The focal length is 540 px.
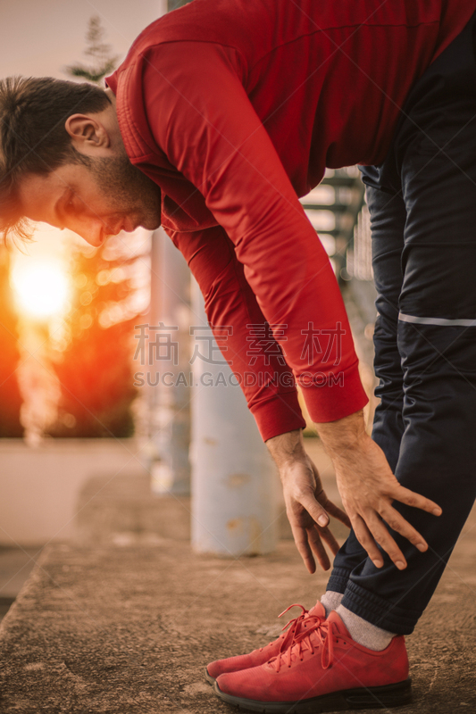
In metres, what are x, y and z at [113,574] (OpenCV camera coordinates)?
(-0.41, 0.72, 1.79)

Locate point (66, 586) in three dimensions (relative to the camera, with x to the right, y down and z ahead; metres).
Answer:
(-0.51, 0.68, 1.61)

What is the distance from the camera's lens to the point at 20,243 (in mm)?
1146

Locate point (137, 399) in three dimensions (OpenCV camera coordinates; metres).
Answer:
(-1.61, 0.68, 8.76)

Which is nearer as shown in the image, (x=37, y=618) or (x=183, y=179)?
(x=183, y=179)

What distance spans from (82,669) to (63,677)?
4 cm

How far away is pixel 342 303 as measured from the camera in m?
0.73

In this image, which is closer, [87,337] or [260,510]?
[260,510]

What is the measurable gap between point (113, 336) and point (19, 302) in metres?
1.57

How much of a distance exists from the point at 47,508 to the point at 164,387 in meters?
3.84

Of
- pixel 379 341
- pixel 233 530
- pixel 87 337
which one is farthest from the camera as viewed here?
pixel 87 337

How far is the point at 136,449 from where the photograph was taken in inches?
304

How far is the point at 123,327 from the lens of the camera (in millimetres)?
9234

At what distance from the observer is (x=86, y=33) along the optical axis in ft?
7.28

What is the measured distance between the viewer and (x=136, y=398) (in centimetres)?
887

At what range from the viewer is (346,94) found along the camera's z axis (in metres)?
0.85

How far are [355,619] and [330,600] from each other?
0.38ft

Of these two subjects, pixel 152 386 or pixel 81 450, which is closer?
pixel 152 386

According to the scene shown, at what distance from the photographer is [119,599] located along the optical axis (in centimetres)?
150

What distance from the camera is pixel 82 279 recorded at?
831 centimetres

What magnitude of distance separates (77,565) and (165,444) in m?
2.67

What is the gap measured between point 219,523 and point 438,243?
165cm

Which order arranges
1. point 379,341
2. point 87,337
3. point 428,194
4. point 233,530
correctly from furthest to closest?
point 87,337, point 233,530, point 379,341, point 428,194
